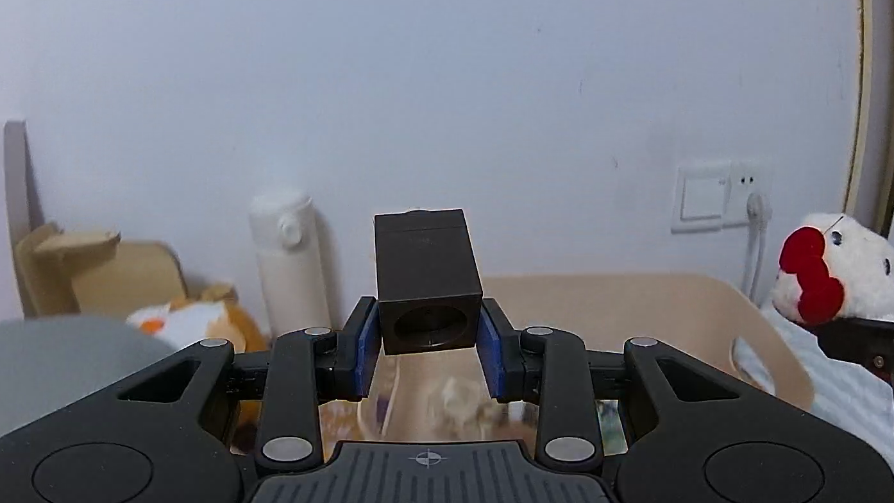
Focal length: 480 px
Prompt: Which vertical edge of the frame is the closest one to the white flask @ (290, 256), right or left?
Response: left

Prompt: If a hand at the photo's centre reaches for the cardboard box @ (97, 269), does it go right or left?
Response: left

